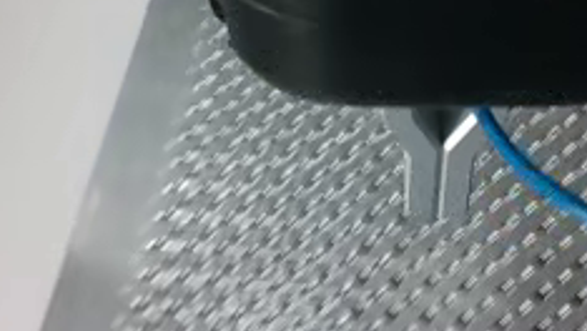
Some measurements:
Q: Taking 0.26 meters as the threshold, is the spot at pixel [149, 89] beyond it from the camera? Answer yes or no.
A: Yes
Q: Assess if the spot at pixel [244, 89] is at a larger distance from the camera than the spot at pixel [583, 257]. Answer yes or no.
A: Yes
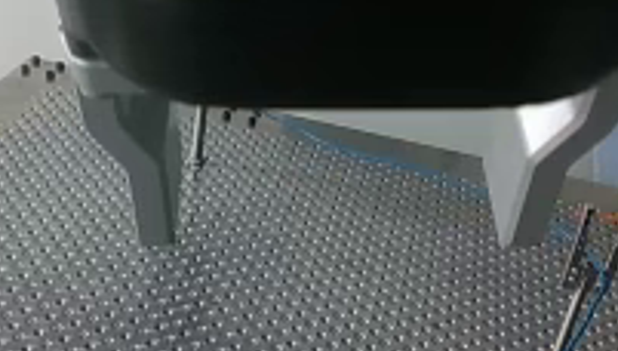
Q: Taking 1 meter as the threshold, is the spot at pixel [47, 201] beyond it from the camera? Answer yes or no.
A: No
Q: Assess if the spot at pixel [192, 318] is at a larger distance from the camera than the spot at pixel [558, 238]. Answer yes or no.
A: No
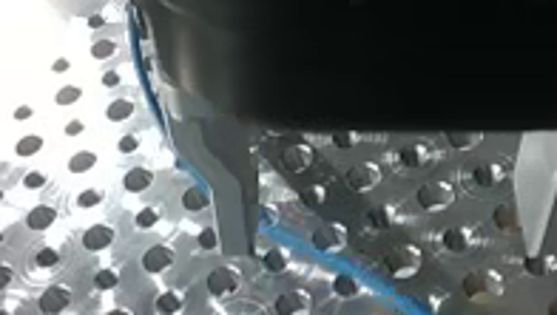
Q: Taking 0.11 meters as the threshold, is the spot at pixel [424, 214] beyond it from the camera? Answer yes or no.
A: Yes
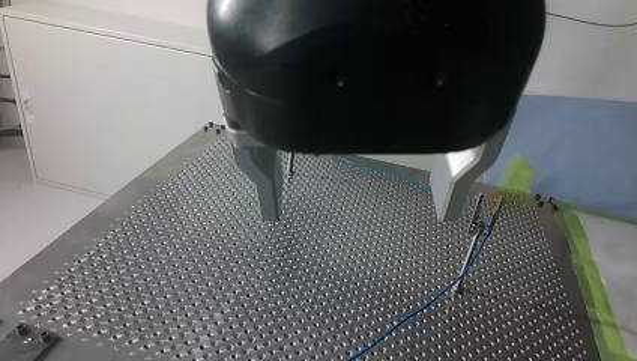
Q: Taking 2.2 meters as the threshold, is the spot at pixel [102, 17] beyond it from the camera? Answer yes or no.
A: No
